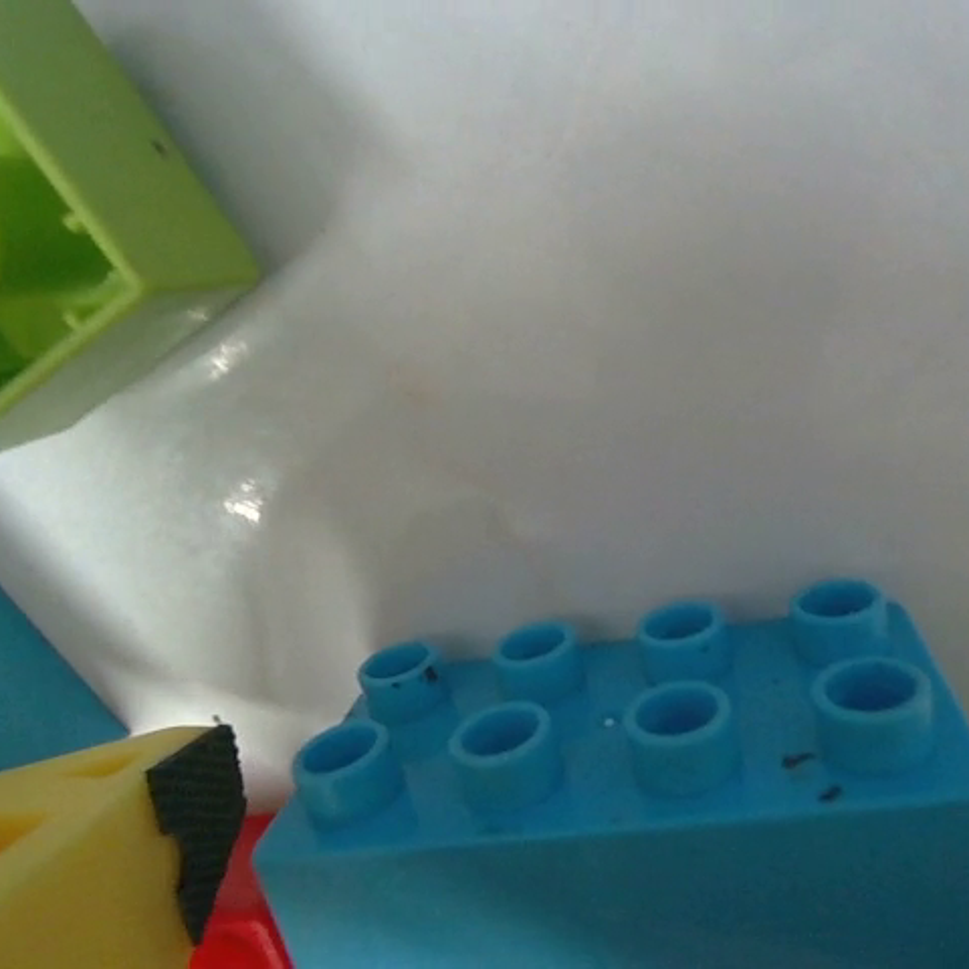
Query: If you stuck a marker halfway between the green brick near column 51, row 265 and the light blue brick near column 636, row 810, which side of the marker would the light blue brick near column 636, row 810 be on, right or left?
(1) right (2) left
Result: (1)
Query: With x growing to the right, is centre_x minus the green brick near column 51, row 265's x less than zero?
(1) yes (2) no
Result: (2)
Query: Taking the top-left corner as the origin, which would have the minimum y pixel coordinate, the green brick near column 51, row 265 or the light blue brick near column 636, row 810?
(1) the green brick (2) the light blue brick
Result: (1)
